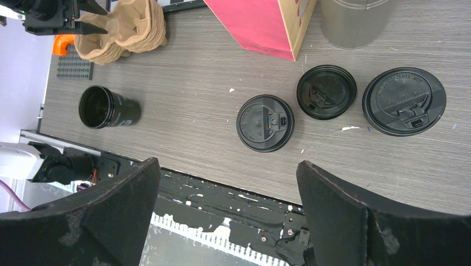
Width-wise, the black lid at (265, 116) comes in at 8.6 cm.
